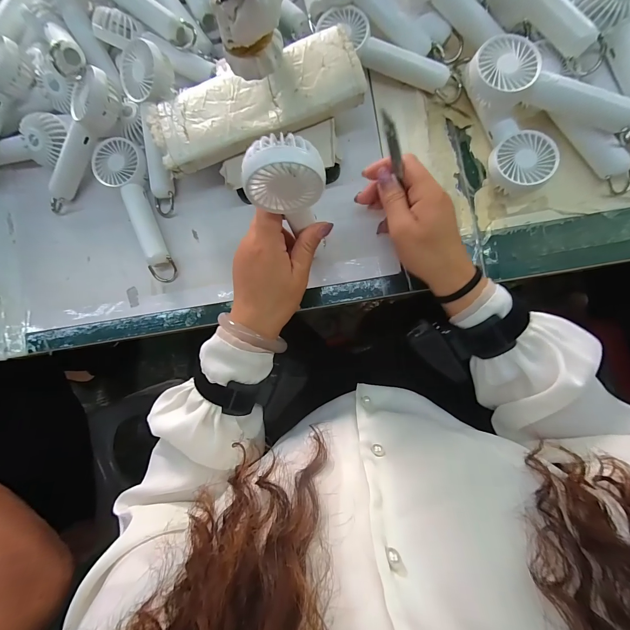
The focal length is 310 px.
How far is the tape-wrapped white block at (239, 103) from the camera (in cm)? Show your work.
Edges: (158, 146), (360, 59)
True size ≈ 22.5 cm
Size in the image = √((360 - 158)² + (146 - 59)²) = 220 px
Distance from the camera = focal length × true size / size in the image = 310 × 22.5 / 220 = 31.7 cm
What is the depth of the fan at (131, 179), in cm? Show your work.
Edges: (118, 136), (160, 281)
True size ≈ 17.2 cm
Size in the image = √((160 - 118)² + (281 - 136)²) = 151 px
Distance from the camera = focal length × true size / size in the image = 310 × 17.2 / 151 = 35.3 cm
